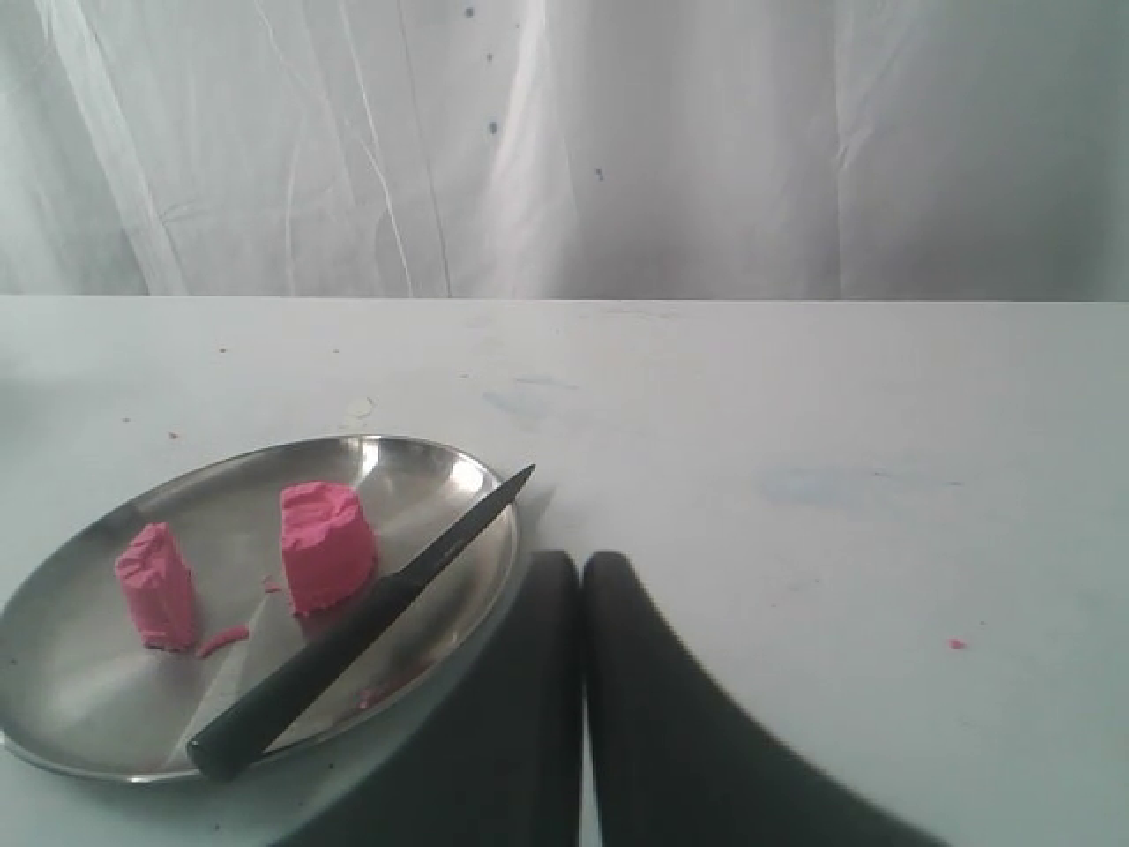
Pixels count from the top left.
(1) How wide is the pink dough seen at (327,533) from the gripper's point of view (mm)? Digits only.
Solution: 48
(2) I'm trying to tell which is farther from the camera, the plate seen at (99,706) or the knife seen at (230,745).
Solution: plate
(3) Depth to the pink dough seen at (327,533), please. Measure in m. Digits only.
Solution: 0.424
